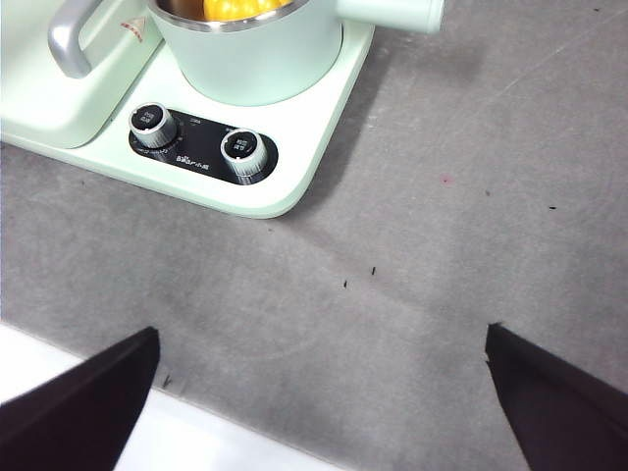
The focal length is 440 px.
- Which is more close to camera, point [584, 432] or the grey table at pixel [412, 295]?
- point [584, 432]
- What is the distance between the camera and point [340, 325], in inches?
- 14.0in
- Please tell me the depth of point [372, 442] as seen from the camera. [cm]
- 31.9cm
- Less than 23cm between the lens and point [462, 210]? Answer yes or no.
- no
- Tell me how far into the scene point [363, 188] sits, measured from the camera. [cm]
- 40.6cm
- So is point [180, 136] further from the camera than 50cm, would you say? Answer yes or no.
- no
